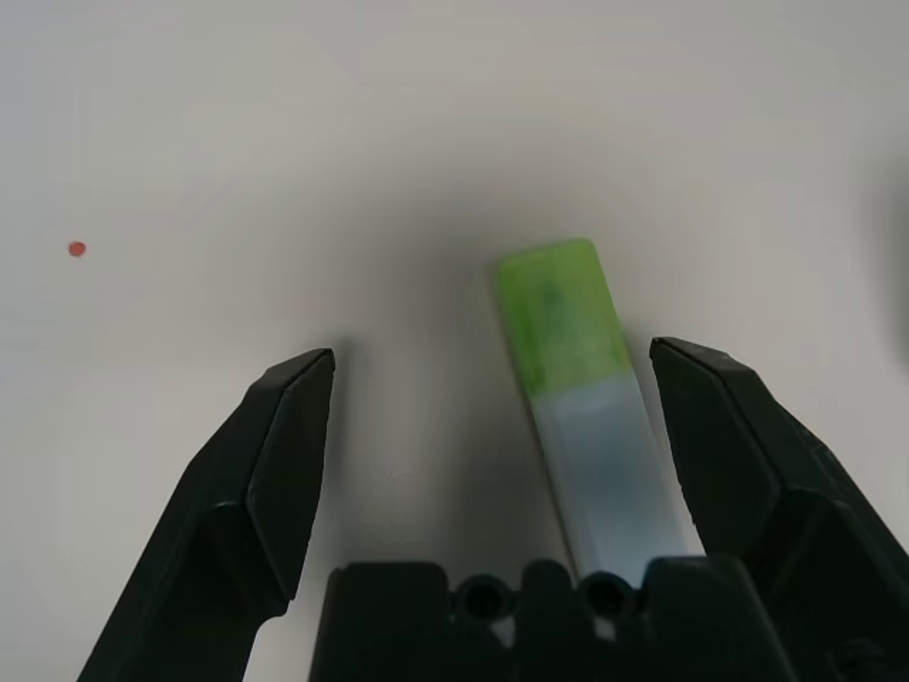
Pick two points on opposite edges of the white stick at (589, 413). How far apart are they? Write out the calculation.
Real size ≈ 2.8 cm
Opposite edges: (535, 430), (642, 398)
Size in pixels = √((642 - 535)² + (430 - 398)²) = 112 px
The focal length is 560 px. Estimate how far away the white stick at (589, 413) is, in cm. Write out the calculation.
Depth = focal length · real size / size in pixels = 560 · 2.8 / 112 = 14.0 cm
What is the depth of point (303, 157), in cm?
15.7
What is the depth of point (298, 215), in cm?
15.4
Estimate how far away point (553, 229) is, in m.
0.154
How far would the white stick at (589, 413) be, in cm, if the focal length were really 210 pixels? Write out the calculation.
Depth = focal length · real size / size in pixels = 210 · 2.8 / 112 = 5.2 cm
